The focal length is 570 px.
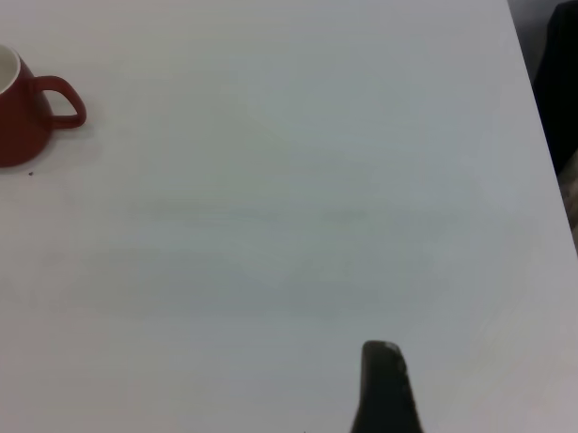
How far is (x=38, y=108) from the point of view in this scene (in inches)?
20.40

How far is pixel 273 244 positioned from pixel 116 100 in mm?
233

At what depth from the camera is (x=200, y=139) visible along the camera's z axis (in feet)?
1.882

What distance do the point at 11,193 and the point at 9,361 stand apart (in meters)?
0.163

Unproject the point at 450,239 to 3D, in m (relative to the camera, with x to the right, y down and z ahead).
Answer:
(0.148, 0.021, 0.527)

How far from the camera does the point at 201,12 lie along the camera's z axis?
663mm

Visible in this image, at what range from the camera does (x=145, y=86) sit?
605 mm

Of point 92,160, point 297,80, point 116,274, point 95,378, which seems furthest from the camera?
point 297,80

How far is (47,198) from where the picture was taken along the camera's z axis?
0.534m

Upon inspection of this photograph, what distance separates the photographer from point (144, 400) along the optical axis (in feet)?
1.463

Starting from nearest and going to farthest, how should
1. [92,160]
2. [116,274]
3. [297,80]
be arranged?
[116,274] < [92,160] < [297,80]

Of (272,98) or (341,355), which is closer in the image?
(341,355)

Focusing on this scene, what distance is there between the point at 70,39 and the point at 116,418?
1.359 feet

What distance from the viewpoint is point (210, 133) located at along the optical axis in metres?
0.578

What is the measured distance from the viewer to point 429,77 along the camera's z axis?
0.625 metres

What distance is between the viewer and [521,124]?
0.597 metres

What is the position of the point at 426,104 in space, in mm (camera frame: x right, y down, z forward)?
(144, -117, 605)

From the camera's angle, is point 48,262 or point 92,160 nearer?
point 48,262

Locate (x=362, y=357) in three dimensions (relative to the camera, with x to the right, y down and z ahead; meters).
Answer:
(0.060, 0.116, 0.469)

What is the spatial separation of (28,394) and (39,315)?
0.065m

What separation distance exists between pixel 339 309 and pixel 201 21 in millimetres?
373

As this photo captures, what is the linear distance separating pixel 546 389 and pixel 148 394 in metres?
0.316

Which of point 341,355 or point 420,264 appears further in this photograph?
point 420,264
